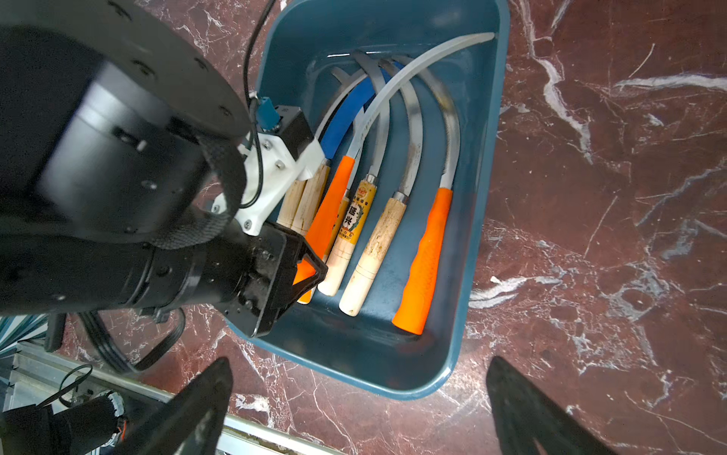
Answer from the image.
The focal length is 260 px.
<question>Is the shallow dark teal plastic tray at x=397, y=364 to the gripper's left or to its right?</question>
<answer>Right</answer>
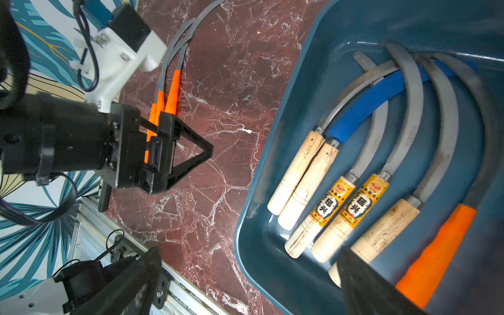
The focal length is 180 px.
<question>Is the shallow dark teal plastic tray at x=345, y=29 to the gripper's left or to its right?</question>
<answer>Right</answer>
